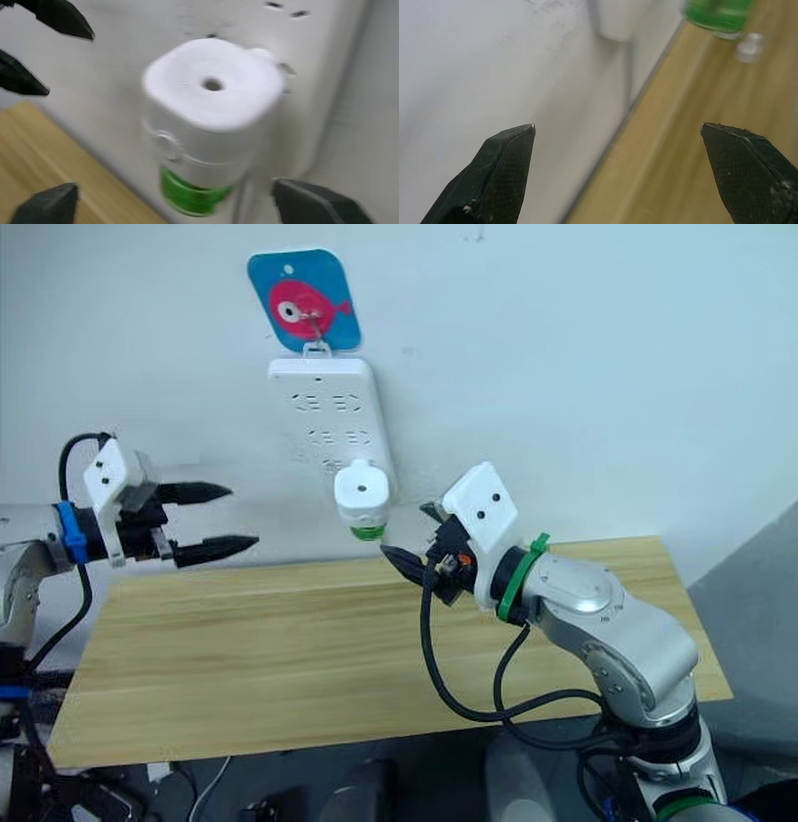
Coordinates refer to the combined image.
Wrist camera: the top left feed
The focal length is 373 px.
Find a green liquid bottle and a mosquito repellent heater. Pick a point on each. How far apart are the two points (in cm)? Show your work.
Green liquid bottle: at (193, 193), depth ≈ 19.7 cm
Mosquito repellent heater: at (211, 121), depth ≈ 15.2 cm
Difference in the image plane ≈ 3.4 cm
Depth difference = 19.7 − 15.2 = 4.5 cm
Straight-line distance = √(difference in the image plane² + depth difference²) = √(3.4² + 4.5²) = 5.6 cm
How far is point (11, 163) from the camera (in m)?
0.507
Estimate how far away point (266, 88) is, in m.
0.158
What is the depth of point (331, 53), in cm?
16.3
